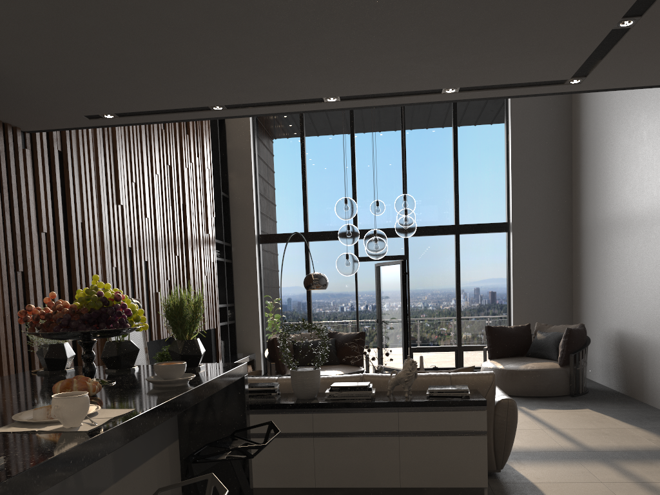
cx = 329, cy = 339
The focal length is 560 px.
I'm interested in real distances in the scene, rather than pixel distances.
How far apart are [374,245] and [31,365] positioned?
10.6 feet

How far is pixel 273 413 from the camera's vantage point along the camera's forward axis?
3852mm

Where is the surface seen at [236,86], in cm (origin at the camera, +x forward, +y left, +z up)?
(327, 54, 147)

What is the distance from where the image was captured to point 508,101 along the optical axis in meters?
9.23

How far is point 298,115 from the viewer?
9.71m

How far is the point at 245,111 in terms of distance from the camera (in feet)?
12.2

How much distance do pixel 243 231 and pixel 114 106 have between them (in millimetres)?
6189

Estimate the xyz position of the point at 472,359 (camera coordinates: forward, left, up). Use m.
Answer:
(9.72, -2.46, -0.34)

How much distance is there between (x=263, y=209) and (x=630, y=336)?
240 inches

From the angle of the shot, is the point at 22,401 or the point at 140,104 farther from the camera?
the point at 140,104

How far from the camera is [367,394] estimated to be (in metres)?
3.85

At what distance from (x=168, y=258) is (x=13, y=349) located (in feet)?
9.54

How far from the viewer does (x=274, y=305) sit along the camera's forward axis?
1002 cm

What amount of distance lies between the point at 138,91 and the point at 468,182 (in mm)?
7200

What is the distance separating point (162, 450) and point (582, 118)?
8.61m

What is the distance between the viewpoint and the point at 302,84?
10.8ft

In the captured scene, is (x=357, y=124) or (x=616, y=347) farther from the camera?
(x=357, y=124)

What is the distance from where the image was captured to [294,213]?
32.3 ft

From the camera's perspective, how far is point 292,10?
7.97 feet

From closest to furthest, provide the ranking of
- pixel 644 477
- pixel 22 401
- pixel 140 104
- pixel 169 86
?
pixel 22 401 < pixel 169 86 < pixel 140 104 < pixel 644 477

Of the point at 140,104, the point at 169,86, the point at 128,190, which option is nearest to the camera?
the point at 169,86

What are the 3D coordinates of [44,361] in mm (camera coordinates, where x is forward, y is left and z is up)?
(2206, 1118, -86)

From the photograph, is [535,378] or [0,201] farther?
[535,378]
